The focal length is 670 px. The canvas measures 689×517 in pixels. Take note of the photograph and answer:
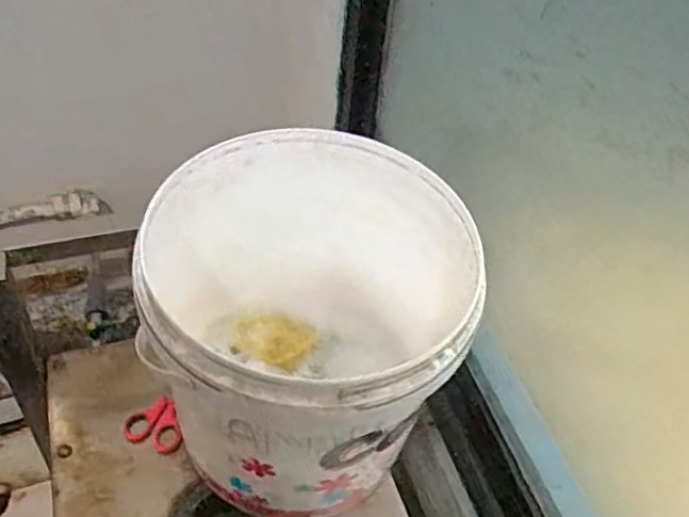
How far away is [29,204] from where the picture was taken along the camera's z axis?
3.343ft

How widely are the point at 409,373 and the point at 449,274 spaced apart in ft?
0.697

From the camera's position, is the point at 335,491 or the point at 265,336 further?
the point at 265,336

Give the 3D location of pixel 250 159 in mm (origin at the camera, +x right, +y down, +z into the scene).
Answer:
(-94, -99, 664)

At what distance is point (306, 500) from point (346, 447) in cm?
12.4

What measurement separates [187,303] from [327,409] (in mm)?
327

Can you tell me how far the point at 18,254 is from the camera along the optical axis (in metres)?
0.695

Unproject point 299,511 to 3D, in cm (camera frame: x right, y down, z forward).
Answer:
(-4.7, 26.3, 70.8)

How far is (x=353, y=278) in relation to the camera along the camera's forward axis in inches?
31.04

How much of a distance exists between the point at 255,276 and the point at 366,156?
0.207 metres

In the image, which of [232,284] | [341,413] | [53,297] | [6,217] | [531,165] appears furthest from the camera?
[53,297]

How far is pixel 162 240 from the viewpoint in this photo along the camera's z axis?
717 mm

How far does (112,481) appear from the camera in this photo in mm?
727

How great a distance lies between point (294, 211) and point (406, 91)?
0.837 ft

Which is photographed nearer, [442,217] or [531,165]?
[531,165]

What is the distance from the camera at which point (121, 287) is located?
48.77 inches

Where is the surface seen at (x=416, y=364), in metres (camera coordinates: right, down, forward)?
(0.055, 0.081, 0.520)

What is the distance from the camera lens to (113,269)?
1.198 meters

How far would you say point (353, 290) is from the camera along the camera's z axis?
795 millimetres

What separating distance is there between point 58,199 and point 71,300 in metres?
0.243

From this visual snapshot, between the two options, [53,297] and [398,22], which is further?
[53,297]

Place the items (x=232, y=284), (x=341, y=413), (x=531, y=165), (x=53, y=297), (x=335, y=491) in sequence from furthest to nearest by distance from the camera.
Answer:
(x=53, y=297), (x=232, y=284), (x=335, y=491), (x=531, y=165), (x=341, y=413)

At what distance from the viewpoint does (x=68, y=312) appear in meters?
1.237
